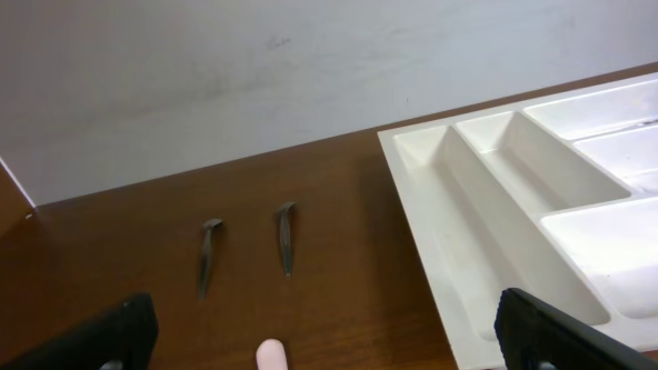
**Give me the range from the camera to the spot at column 510, row 229.**
30.5 centimetres.

**Tell me how much more distant the spot at column 183, row 33 is than the spot at column 455, row 261.**
21.8 centimetres.

**Find the distance between the spot at column 610, row 359 and the camera.**
5.9 centimetres.

**How much extra depth does the spot at column 577, row 49 have over the spot at column 424, row 223?**
29.0 centimetres.

**Along the viewing direction, how far away is the spot at column 418, row 240?**
27.7 centimetres.

